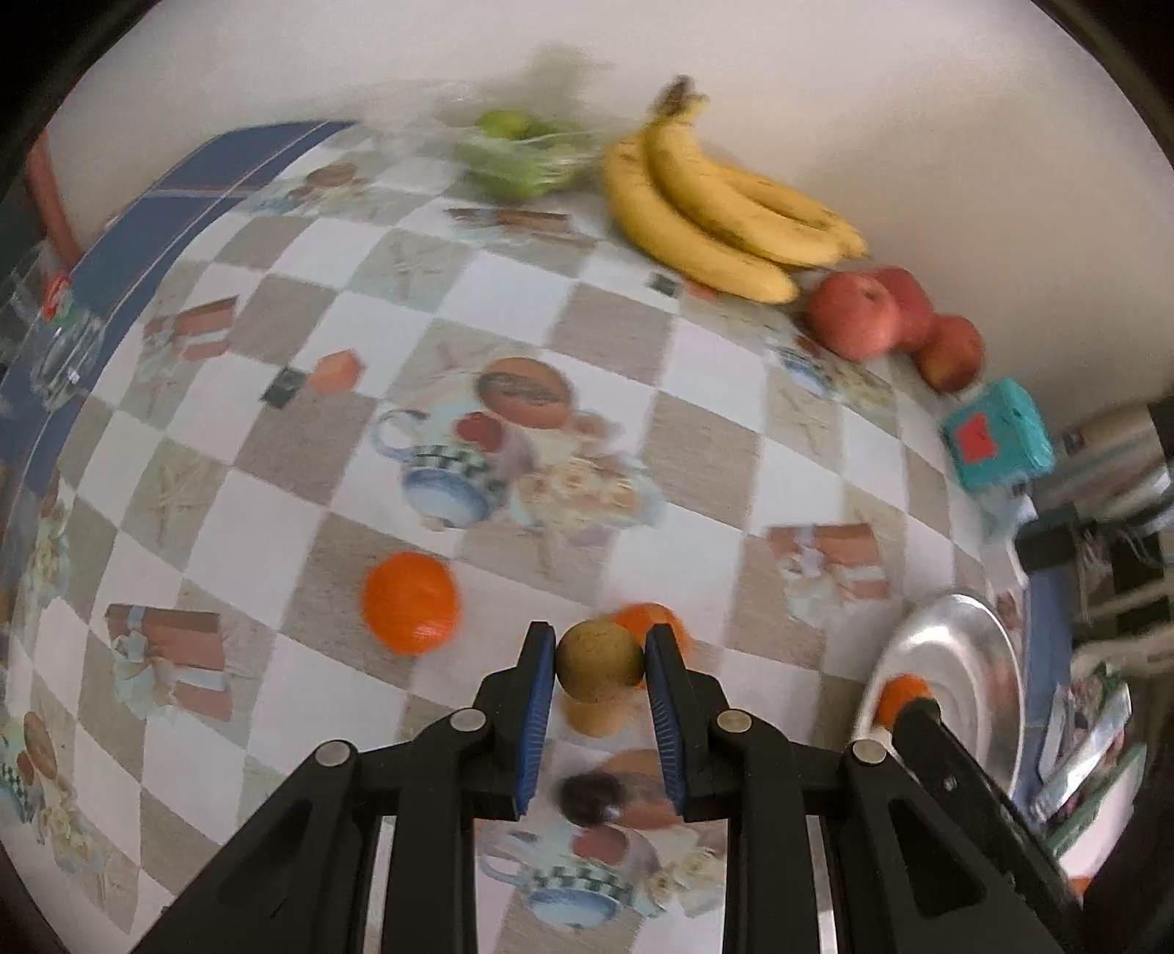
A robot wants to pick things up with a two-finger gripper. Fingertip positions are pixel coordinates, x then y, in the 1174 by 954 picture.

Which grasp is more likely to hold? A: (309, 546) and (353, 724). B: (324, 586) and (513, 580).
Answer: B

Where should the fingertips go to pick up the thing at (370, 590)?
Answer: [[379, 669], [456, 545]]

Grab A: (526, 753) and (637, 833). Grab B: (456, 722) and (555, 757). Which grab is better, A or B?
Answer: A

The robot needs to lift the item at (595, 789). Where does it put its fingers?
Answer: [[539, 824], [635, 762]]

